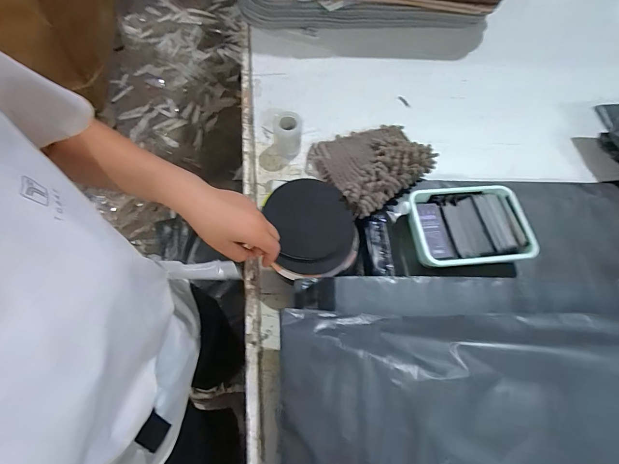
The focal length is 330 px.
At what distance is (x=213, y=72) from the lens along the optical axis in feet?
5.424

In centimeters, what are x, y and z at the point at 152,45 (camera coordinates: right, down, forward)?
(-86.5, -103.0, 180.1)

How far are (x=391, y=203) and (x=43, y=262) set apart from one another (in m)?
0.452

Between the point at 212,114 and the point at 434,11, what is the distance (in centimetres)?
121.3

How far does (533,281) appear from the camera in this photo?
46.2cm

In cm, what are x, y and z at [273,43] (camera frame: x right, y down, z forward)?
(-8.4, -44.0, 76.4)

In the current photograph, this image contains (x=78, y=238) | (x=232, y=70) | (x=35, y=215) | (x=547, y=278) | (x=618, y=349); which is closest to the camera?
(x=35, y=215)

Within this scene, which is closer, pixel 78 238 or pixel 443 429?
pixel 78 238

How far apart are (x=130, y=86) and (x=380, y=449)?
6.274 feet

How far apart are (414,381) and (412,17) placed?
0.776 meters

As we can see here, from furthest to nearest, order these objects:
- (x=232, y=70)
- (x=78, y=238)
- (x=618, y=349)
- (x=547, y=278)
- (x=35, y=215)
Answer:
1. (x=232, y=70)
2. (x=547, y=278)
3. (x=618, y=349)
4. (x=78, y=238)
5. (x=35, y=215)

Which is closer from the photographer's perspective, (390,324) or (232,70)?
(390,324)

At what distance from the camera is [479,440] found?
0.323m

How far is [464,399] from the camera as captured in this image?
0.342 m

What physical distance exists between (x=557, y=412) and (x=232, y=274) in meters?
0.428

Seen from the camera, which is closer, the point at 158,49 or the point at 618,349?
the point at 618,349

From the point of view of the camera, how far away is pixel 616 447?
32.1cm

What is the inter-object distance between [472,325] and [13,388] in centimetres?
42.9

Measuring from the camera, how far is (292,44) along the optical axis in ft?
2.468

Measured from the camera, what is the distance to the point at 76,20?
4.950ft

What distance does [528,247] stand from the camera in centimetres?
48.0

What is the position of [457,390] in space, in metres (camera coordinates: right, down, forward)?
(0.157, 0.168, 0.347)

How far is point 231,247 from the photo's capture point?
0.395m
